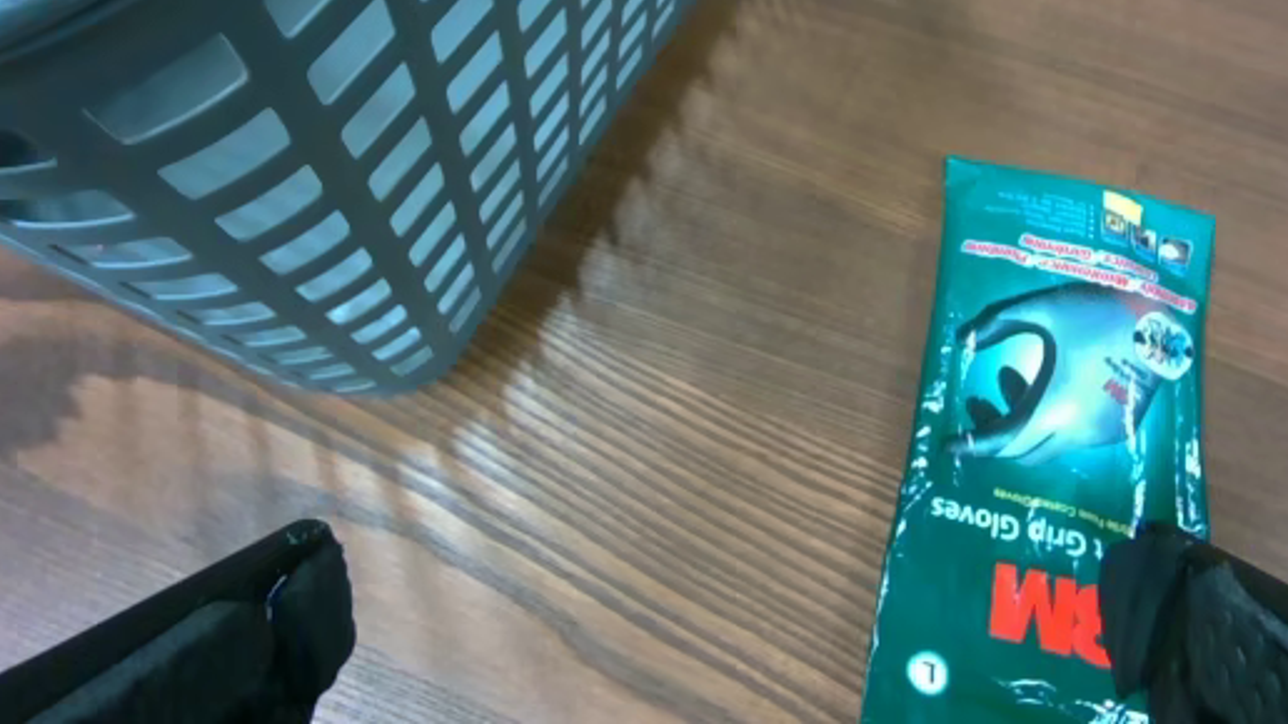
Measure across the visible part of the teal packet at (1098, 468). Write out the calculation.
Actual size ≈ 12.8 cm
Edge pixels: (913, 439), (1204, 486)
Size in pixels = √((1204 - 913)² + (486 - 439)²) = 295 px
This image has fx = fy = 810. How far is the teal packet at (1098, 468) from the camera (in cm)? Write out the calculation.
Distance from the camera = focal length × actual size / size in pixels = 810 × 12.8 / 295 = 35.1 cm
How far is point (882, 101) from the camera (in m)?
0.455
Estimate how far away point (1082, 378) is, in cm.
36.8
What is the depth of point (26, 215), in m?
0.165
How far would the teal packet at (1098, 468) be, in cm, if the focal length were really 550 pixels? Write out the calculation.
Distance from the camera = focal length × actual size / size in pixels = 550 × 12.8 / 295 = 23.9 cm
